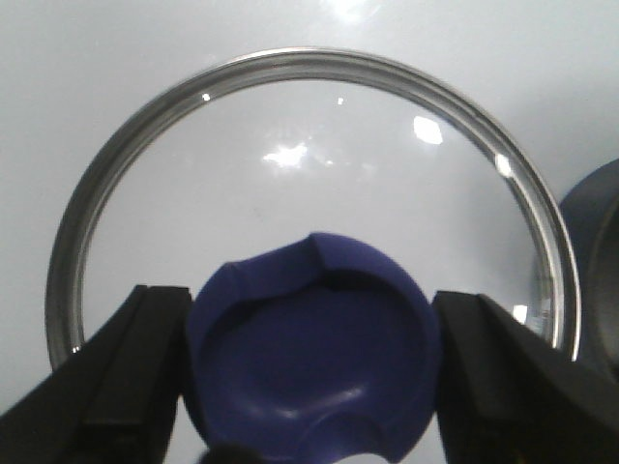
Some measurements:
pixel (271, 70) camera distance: 17 cm
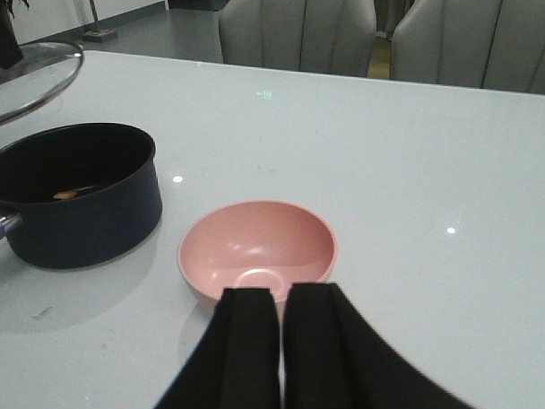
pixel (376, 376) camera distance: 8 cm
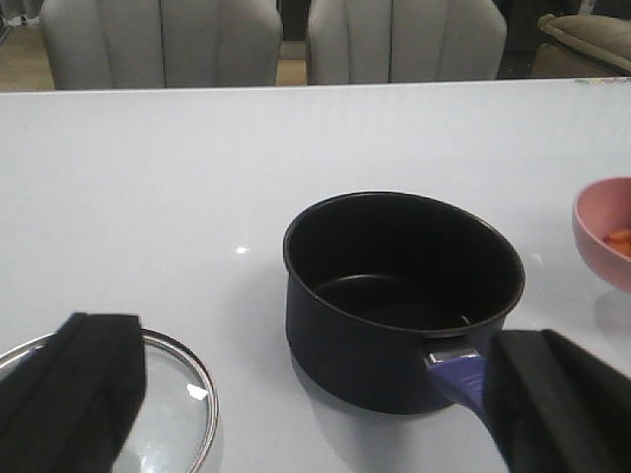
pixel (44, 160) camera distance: 68 cm
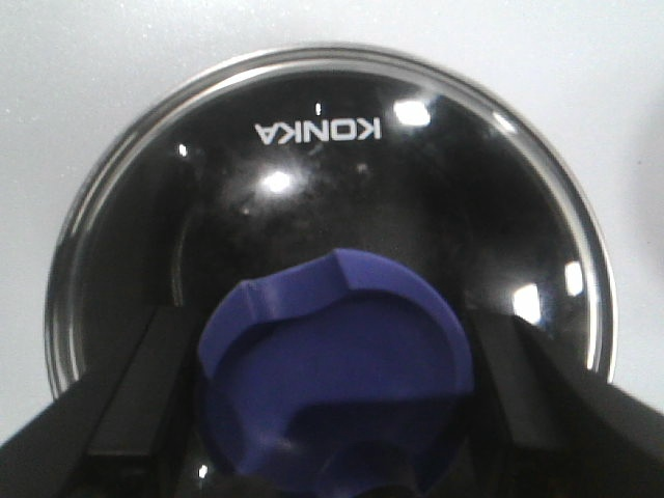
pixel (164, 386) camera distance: 8 cm
